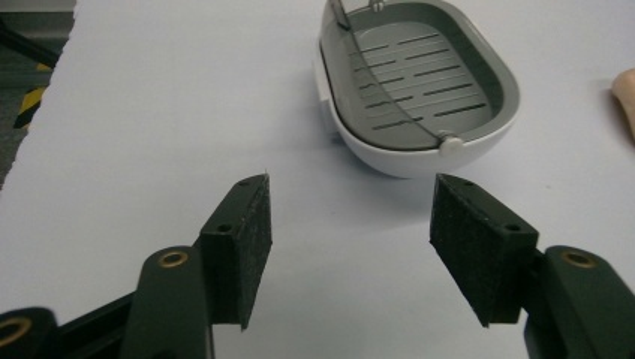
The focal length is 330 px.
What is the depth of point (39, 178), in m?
0.16
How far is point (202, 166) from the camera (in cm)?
17.4
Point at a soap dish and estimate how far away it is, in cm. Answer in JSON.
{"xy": [418, 90], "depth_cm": 17.7}
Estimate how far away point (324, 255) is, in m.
0.15
